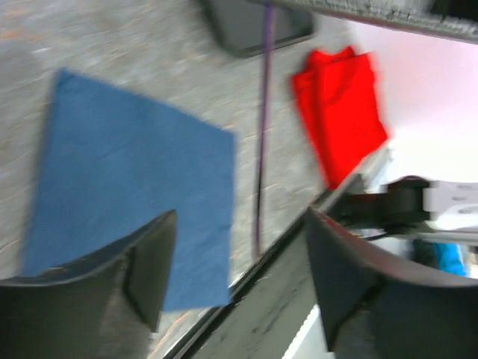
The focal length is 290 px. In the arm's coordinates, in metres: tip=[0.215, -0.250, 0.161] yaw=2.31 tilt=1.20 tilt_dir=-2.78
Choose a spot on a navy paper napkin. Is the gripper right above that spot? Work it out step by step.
Navy paper napkin: at (127, 158)
Going straight down, the gripper lands at: (124, 223)
Gap right in the image ≈ -0.002 m
Gap up in the image ≈ 0.057 m
Image right, in the arm's axes = (cos(yaw), sin(yaw)) = (cos(2.31), sin(2.31)) = (-0.674, 0.739)
Image up, in the arm's axes = (-sin(yaw), cos(yaw)) = (-0.739, -0.674)
Move = gap right · image right + gap up · image up = -0.002 · (-0.674, 0.739) + 0.057 · (-0.739, -0.674) = (-0.041, -0.040) m
Target = tip + move = (0.215, -0.250) + (-0.041, -0.040) = (0.174, -0.290) m
Distance to move = √((-0.041)² + (-0.040)²) = 0.057 m
Lined up (within 0.02 m)? 0.057 ≥ 0.02, so no
